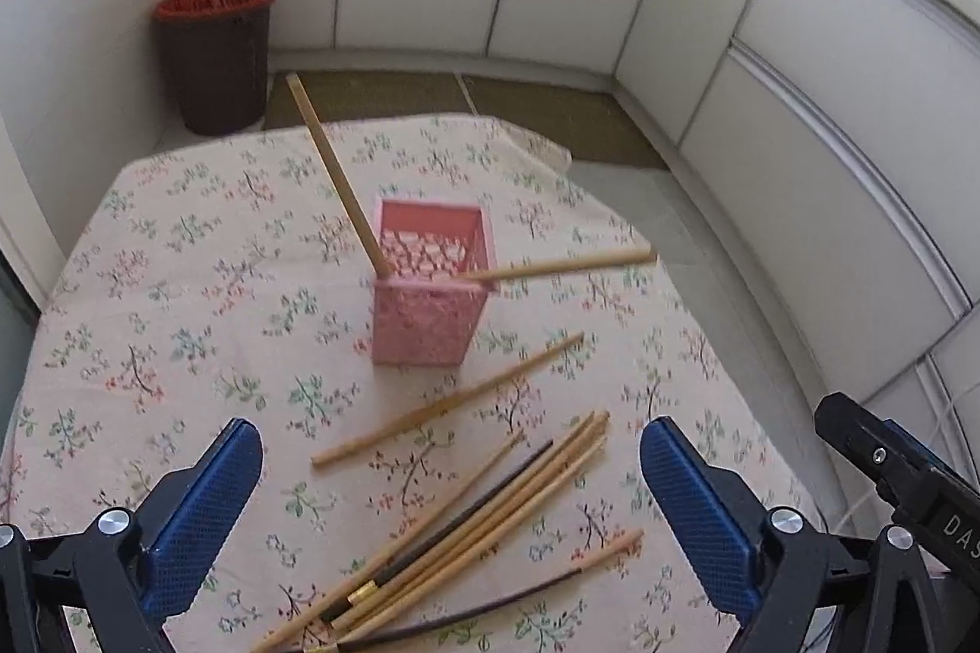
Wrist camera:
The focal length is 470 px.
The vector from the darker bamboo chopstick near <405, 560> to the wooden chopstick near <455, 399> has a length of 4.7 inches.
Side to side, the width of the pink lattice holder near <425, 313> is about 2.7 inches.
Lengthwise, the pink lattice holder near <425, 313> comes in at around 4.5 inches.
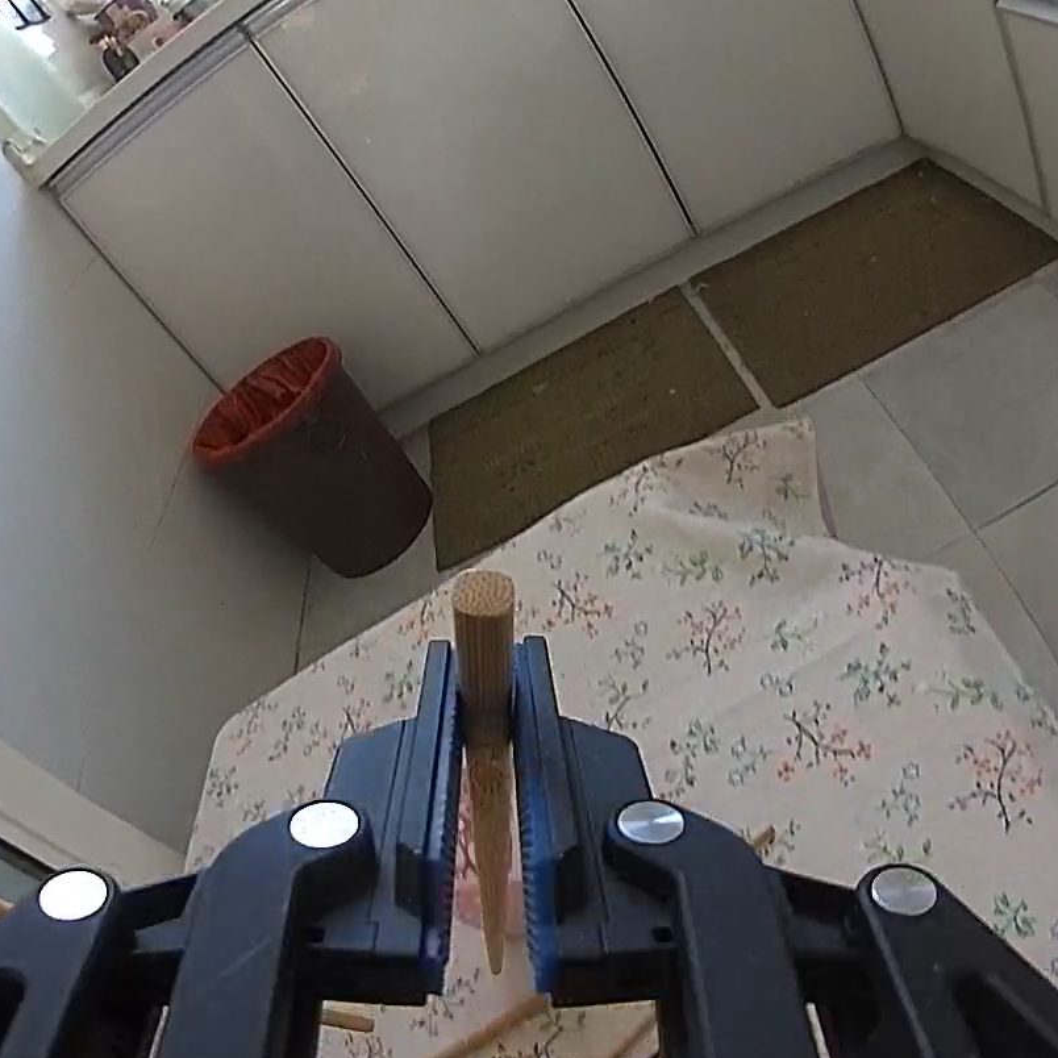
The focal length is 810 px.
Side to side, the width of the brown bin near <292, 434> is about 8.4 inches.
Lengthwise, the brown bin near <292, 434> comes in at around 14.4 inches.
